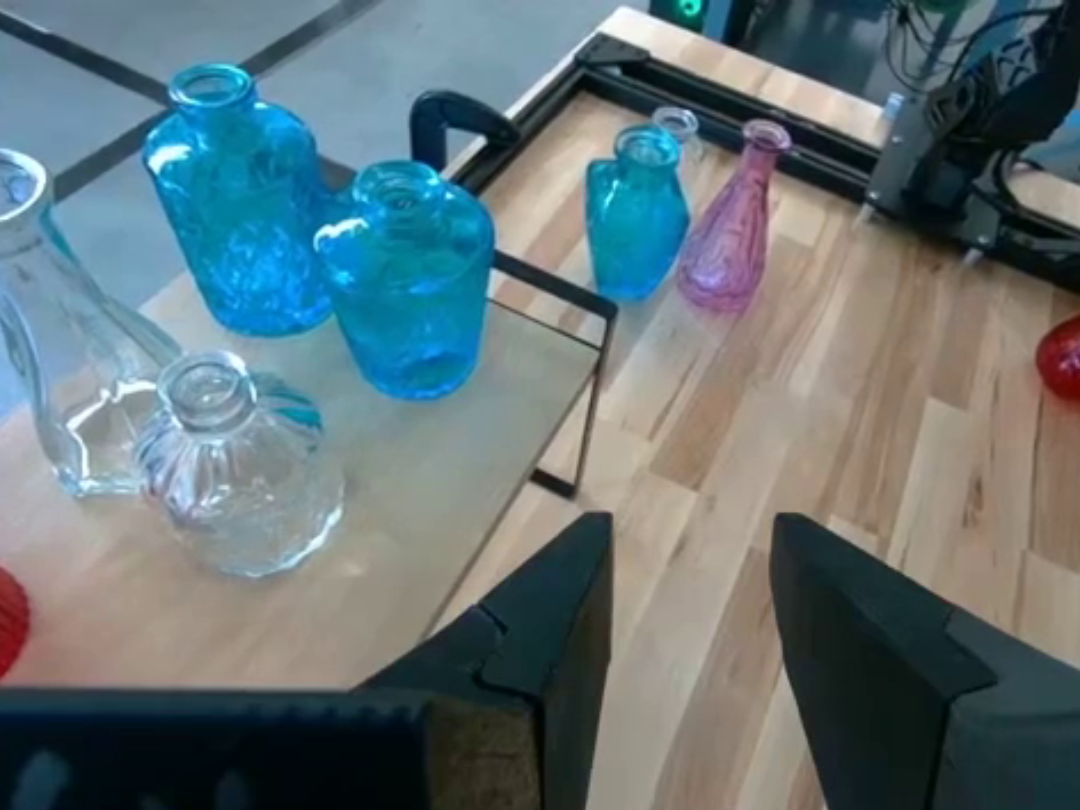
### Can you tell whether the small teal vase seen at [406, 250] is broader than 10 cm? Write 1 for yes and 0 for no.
0

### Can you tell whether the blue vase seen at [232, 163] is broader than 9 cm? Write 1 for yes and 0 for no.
0

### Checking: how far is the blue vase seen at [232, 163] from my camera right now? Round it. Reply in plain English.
Relative to the camera, the blue vase seen at [232, 163] sits at a depth of 28 cm.

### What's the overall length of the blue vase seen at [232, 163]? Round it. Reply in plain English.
Measured end to end, the blue vase seen at [232, 163] is approximately 11 cm.

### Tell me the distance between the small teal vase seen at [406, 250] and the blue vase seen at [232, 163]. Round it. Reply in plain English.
Measured point to point, the small teal vase seen at [406, 250] and the blue vase seen at [232, 163] are 8 cm apart.

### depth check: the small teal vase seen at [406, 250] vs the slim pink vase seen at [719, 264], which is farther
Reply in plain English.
Between the small teal vase seen at [406, 250] and the slim pink vase seen at [719, 264], the one lying at greater depth is the slim pink vase.

